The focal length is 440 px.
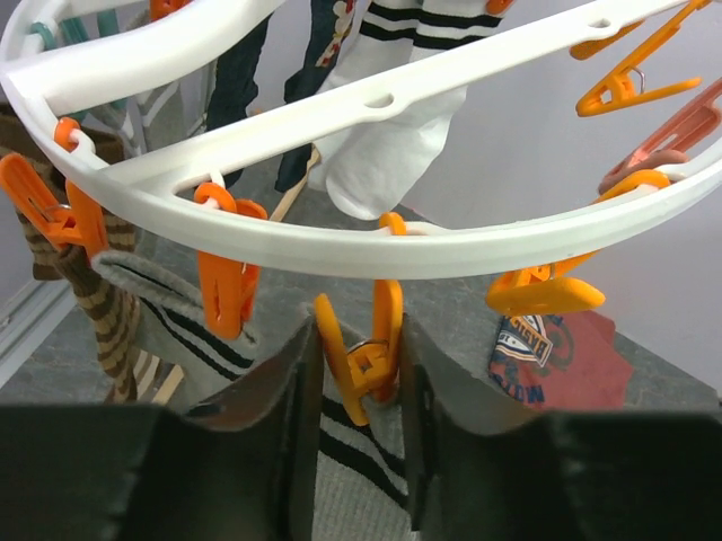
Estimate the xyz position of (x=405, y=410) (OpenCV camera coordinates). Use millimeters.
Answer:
(10, 35, 112)

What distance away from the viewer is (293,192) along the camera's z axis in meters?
0.70

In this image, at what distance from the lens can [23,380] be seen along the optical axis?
0.48 m

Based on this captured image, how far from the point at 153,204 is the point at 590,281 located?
846 mm

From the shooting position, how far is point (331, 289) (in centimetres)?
68.4

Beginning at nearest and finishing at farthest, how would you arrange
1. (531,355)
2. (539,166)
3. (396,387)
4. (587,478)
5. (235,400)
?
1. (587,478)
2. (235,400)
3. (396,387)
4. (539,166)
5. (531,355)

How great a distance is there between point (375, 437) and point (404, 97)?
0.370 ft

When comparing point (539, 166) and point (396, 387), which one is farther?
point (539, 166)

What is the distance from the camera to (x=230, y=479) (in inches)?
2.02

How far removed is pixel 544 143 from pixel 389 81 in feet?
1.87

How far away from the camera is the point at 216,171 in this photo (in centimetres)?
12.2

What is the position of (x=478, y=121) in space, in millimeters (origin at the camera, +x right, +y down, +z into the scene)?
(166, -225, 655)

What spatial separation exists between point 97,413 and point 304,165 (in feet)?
1.55

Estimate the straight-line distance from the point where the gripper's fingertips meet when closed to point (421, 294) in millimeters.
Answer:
603

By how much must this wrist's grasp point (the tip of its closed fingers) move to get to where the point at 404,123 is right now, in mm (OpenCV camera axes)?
(36, -155, 255)

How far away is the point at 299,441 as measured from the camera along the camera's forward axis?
3.22 inches

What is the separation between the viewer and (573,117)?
0.60 metres

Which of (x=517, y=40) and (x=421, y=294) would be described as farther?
(x=421, y=294)

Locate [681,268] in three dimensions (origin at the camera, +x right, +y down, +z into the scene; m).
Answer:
(0.520, -0.006, 0.723)

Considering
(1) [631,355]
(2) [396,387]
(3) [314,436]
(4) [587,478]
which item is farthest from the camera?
(1) [631,355]

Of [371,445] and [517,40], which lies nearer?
[371,445]

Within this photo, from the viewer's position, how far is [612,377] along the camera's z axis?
78.8cm

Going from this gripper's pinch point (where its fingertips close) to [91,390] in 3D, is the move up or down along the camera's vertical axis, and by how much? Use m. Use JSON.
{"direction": "down", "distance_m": 0.117}

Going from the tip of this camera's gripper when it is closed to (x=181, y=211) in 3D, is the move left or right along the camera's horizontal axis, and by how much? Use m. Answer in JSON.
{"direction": "left", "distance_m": 0.044}

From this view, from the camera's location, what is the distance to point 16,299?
0.52 metres

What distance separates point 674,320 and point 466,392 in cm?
91.6

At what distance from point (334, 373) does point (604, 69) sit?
1.926 feet
